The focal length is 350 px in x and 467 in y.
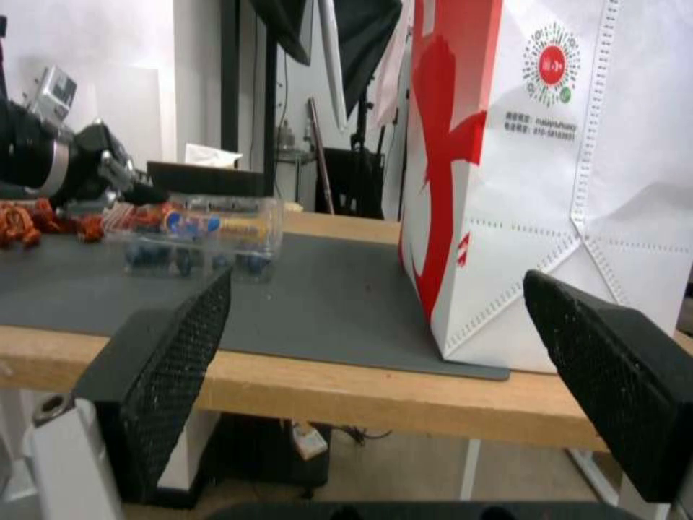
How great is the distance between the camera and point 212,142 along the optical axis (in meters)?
1.058

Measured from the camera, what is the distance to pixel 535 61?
0.250m

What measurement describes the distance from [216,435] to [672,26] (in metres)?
1.381

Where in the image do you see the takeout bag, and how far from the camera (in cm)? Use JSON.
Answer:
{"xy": [549, 181], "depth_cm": 26.3}

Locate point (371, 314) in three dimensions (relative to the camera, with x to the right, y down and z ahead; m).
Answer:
(0.025, 0.041, 0.370)

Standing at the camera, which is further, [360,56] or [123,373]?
[360,56]

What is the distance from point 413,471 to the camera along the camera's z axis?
4.361 feet

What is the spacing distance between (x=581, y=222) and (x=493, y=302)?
0.079 m

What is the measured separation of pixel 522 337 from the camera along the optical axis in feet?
0.933

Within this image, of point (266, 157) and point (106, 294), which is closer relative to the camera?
point (106, 294)

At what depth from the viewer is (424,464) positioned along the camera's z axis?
1.363 m

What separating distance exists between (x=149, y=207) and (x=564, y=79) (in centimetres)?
44.7

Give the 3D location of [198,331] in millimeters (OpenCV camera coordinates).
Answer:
(-41, 14, 96)

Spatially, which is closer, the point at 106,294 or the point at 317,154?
the point at 106,294

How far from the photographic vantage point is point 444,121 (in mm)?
309

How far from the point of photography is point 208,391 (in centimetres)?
25.4

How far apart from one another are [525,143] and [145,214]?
417 mm

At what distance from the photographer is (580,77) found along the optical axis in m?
0.251
